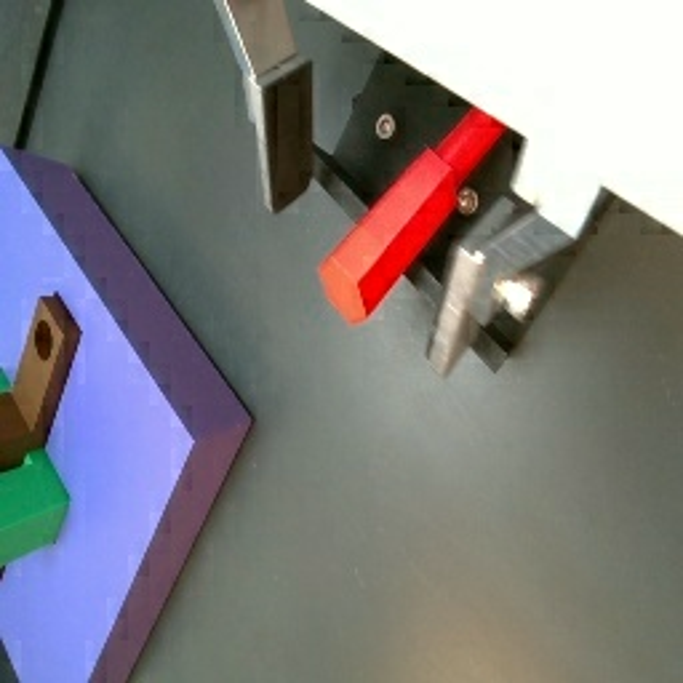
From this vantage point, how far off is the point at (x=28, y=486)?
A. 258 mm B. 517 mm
A.
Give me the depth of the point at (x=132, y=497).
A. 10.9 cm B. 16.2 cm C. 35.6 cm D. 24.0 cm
D.
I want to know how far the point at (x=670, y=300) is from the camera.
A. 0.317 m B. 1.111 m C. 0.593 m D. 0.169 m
D.
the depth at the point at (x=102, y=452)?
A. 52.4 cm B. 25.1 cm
B.
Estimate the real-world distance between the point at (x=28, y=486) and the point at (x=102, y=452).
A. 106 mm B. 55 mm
B.
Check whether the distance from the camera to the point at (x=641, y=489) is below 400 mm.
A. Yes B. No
A.
